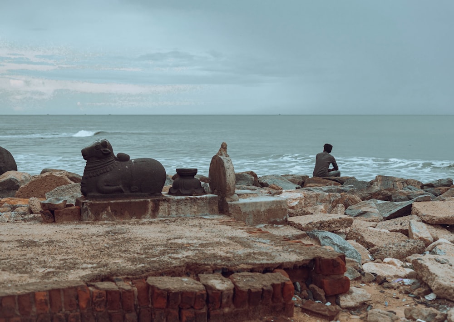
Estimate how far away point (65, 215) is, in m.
5.703
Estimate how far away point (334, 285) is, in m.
4.273
